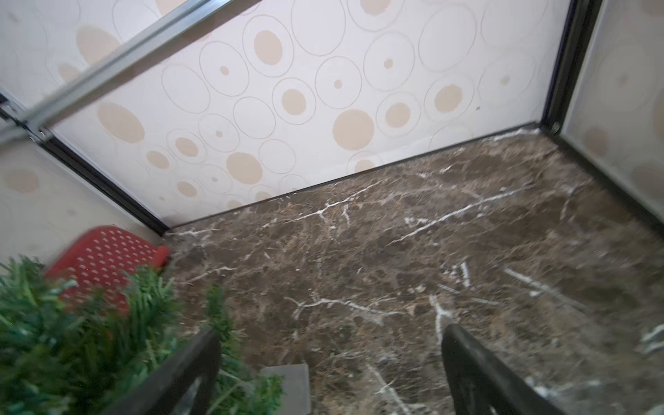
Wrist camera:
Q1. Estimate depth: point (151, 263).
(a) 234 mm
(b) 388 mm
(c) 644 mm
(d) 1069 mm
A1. (c) 644 mm

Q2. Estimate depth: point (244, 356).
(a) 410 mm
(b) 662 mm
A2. (a) 410 mm

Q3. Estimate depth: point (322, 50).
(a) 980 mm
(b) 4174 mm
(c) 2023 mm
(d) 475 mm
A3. (d) 475 mm

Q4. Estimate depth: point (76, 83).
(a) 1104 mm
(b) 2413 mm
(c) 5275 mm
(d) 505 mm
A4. (d) 505 mm

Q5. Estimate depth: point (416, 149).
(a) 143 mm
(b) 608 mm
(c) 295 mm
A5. (b) 608 mm

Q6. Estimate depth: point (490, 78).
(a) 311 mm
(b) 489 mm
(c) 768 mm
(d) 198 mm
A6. (b) 489 mm

